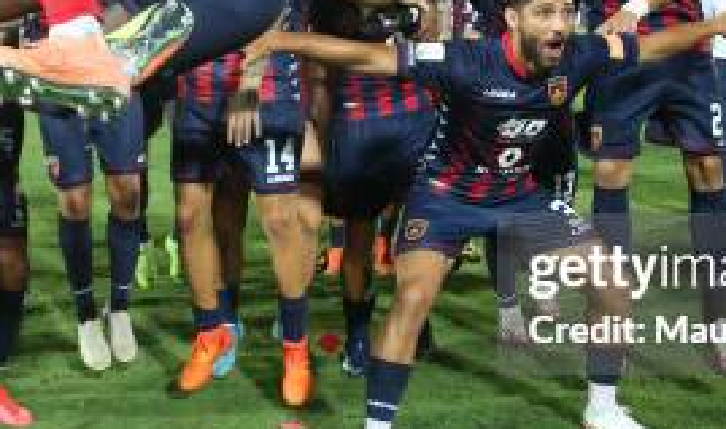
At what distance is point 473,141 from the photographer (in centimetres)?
482

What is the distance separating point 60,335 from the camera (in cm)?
688

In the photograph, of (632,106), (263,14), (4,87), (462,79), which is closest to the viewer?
(4,87)

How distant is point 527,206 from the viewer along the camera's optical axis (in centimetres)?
492

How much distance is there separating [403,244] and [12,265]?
183 centimetres

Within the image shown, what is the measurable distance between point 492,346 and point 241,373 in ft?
4.36

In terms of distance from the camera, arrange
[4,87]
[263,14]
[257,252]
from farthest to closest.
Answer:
[257,252] > [263,14] > [4,87]

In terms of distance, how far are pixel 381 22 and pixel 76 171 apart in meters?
1.90

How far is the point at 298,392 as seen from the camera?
5.55 m

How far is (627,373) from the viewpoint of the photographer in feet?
19.2

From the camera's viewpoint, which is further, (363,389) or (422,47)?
(363,389)

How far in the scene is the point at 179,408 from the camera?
5.50 m

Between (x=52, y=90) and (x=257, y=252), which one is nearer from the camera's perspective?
(x=52, y=90)

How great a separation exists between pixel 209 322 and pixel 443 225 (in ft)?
5.48

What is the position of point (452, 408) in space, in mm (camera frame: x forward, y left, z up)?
(5381, -392, -853)

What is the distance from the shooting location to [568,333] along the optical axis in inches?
253

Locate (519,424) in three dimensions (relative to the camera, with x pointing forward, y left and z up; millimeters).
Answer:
(5156, -660, -884)

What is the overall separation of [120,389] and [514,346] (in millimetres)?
2015

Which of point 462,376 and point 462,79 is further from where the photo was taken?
point 462,376

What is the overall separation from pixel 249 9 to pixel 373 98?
81.0 inches

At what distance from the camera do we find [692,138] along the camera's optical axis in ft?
19.1

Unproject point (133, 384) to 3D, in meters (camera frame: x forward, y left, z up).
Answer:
(5.90, 1.12, -0.82)

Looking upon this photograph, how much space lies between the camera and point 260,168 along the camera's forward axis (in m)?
5.87
